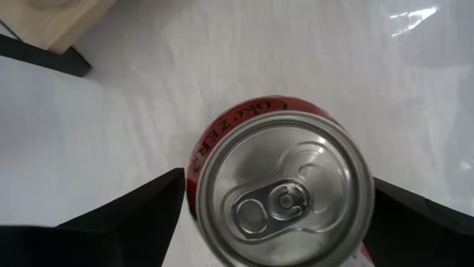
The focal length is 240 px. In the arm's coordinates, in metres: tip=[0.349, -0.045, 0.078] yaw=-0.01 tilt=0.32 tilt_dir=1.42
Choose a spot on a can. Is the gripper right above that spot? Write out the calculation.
Can: at (285, 196)
Spot straight below the gripper: (261, 177)
Offset right in the picture ~ 0.003 m
Offset up in the picture ~ 0.001 m
Picture right, in the arm's axes = (cos(yaw), sin(yaw)) = (cos(-0.01), sin(-0.01)) = (1.000, -0.010)
Picture up, in the arm's axes = (-sin(yaw), cos(yaw)) = (0.010, 1.000)
Move = offset right * picture right + offset up * picture up = 0.003 * (1.000, -0.010) + 0.001 * (0.010, 1.000) = (0.003, 0.001) m
Target = tip + move = (0.349, -0.045) + (0.003, 0.001) = (0.352, -0.044) m
Distance to move = sqrt(0.003**2 + 0.001**2) = 0.003 m
Lined up (within 0.02 m)? 0.003 < 0.02, so yes
